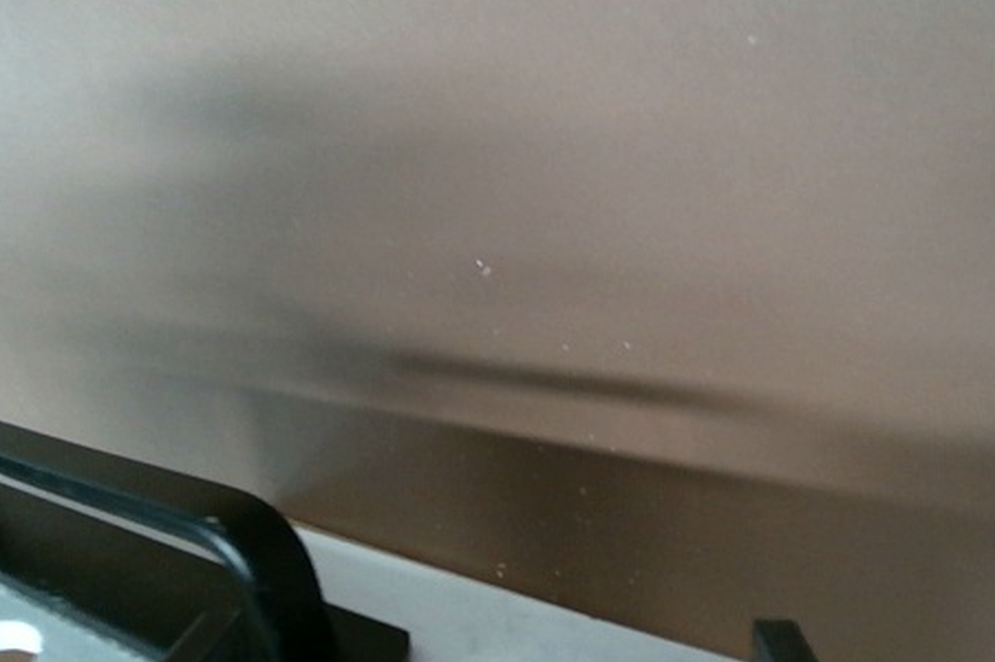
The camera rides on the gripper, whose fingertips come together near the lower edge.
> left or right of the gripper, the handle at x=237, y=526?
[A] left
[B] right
A
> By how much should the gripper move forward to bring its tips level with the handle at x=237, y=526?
0.3 inches.
